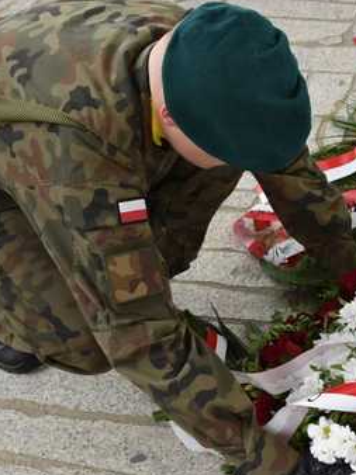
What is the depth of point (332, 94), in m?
3.535
